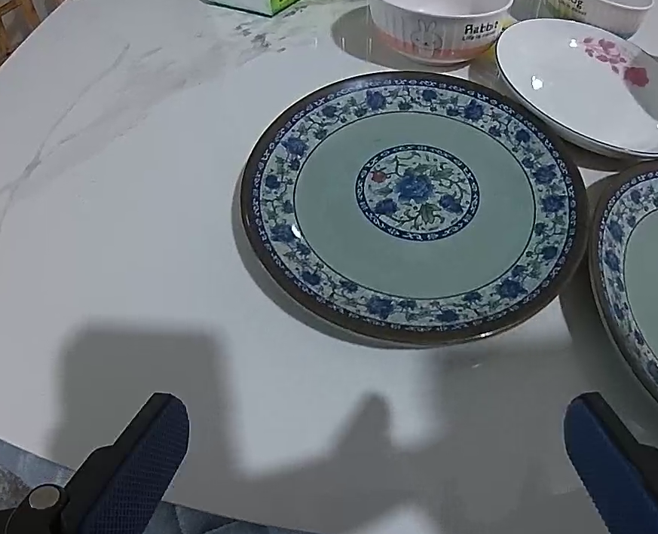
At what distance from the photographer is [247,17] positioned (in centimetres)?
40.7

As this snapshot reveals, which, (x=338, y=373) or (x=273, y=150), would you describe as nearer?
(x=338, y=373)

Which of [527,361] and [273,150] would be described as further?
[273,150]

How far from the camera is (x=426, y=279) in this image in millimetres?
238

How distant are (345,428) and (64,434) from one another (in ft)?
0.510

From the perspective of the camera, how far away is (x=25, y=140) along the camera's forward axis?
34.8 centimetres

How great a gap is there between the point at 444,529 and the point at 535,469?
0.052m

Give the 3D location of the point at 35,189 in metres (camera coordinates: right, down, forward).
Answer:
(-0.234, -0.060, 0.312)

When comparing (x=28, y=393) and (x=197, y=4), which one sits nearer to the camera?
(x=28, y=393)

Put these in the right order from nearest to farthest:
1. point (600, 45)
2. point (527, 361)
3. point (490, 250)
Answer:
1. point (527, 361)
2. point (490, 250)
3. point (600, 45)

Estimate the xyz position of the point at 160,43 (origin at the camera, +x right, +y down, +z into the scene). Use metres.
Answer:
(-0.171, -0.218, 0.400)

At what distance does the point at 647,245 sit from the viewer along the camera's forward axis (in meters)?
0.234

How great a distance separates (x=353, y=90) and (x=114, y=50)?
0.283m

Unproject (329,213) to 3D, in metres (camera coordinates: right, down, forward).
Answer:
(0.000, -0.030, 0.263)

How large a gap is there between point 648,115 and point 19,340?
0.489 meters

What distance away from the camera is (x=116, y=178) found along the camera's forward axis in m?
0.305

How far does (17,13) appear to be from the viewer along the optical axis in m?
1.021

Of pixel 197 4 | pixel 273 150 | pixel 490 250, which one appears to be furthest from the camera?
pixel 197 4

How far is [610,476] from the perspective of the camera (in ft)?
0.249

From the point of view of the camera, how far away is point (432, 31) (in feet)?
0.952

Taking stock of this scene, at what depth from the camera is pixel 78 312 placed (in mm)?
252

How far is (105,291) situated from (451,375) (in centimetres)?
20.3

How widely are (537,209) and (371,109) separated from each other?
0.422 feet
